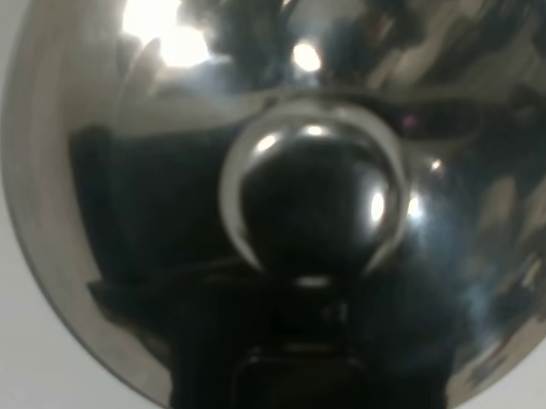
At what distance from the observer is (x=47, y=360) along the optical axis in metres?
0.29

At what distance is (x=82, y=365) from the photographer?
0.31 meters

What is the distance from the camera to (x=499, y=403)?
13.46 inches

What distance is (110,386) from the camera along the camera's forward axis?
1.032 ft

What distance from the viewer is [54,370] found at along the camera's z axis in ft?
0.98

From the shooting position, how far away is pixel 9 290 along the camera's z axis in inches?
11.17

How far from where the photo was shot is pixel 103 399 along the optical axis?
31.3 cm
